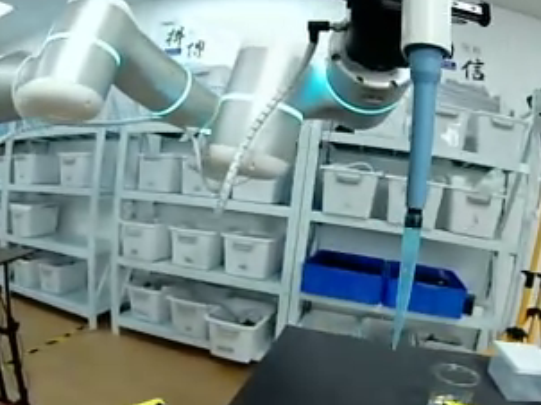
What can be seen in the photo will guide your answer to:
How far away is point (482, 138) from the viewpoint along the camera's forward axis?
1.702 metres

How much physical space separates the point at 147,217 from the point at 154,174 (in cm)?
59.7

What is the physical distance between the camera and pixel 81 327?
2335 mm

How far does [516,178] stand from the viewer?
6.050ft

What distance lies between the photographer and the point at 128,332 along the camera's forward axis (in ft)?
7.709

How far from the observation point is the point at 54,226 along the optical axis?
2.892 m

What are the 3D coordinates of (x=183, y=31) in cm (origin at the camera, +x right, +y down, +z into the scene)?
(-70.5, -139.0, 276.6)

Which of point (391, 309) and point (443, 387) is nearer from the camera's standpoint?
point (443, 387)

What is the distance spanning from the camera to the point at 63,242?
2531mm

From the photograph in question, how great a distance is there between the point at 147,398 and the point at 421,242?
1.860 m

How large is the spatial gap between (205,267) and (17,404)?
126.8cm

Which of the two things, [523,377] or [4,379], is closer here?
[523,377]

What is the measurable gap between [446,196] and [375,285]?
0.578 metres

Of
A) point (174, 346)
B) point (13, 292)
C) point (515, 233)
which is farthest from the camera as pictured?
point (13, 292)

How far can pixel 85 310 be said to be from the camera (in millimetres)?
2370

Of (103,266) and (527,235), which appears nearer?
(527,235)

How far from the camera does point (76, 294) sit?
2.615 meters

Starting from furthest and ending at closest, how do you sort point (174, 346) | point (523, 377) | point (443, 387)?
point (174, 346), point (523, 377), point (443, 387)

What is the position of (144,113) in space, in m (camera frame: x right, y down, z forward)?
(-0.796, -0.581, 2.268)

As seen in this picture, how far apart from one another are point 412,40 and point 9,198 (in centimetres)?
380.4

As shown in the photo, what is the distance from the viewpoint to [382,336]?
2002 mm

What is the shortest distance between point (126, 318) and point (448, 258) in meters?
2.153

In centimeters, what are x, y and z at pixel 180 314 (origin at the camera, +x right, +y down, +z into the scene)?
(-54.7, 64.7, 213.4)
